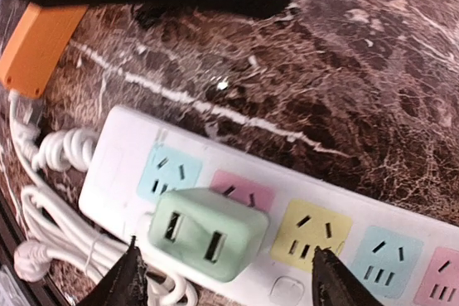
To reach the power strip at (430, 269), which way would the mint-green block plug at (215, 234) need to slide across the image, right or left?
Right.
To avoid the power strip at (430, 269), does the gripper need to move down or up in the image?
Up.
